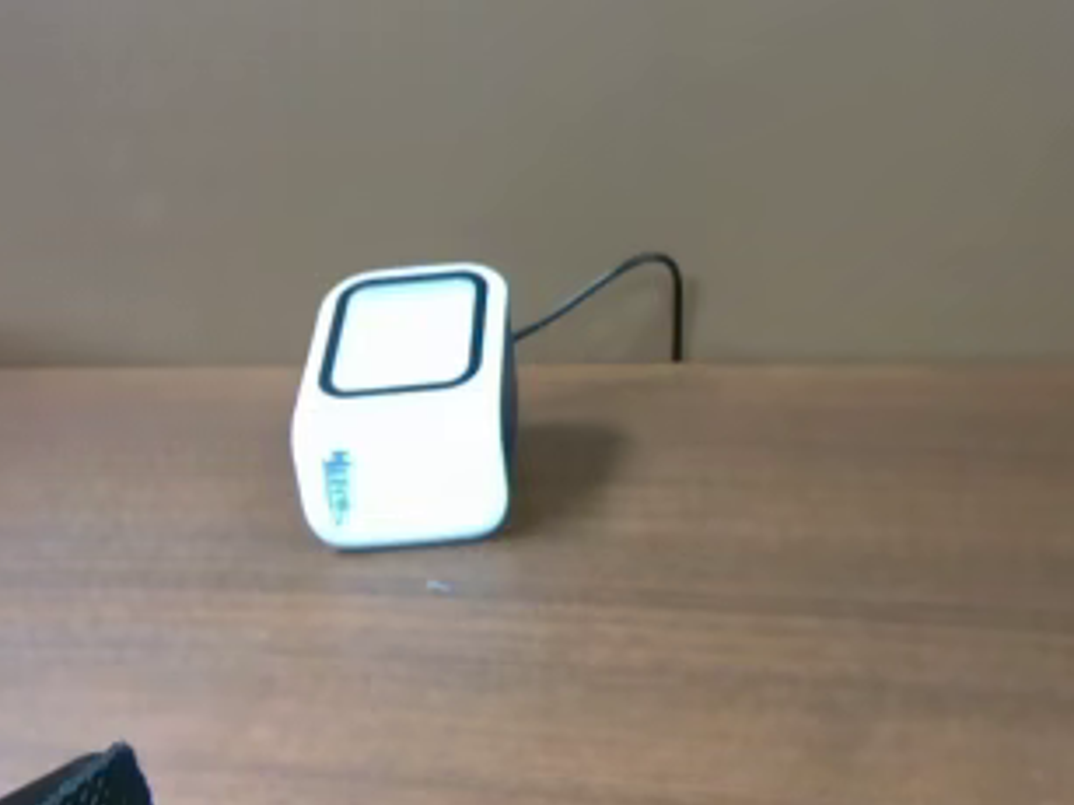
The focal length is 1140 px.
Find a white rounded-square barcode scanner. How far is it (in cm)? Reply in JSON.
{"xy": [407, 404], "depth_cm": 48.3}
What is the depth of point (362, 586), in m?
0.47
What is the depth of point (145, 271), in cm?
69.3
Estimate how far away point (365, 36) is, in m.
0.60
